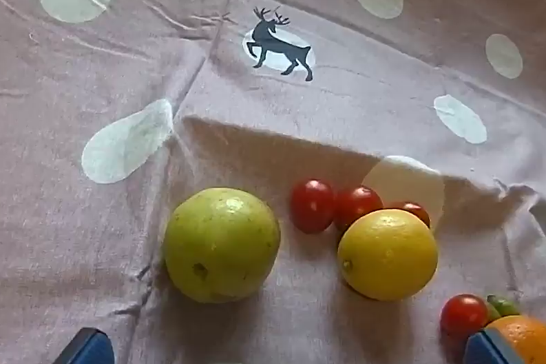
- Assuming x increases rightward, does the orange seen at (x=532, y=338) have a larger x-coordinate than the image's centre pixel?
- Yes.
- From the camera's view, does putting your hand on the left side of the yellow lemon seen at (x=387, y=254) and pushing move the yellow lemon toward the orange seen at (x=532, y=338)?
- Yes.
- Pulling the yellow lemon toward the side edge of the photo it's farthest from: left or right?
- Left.
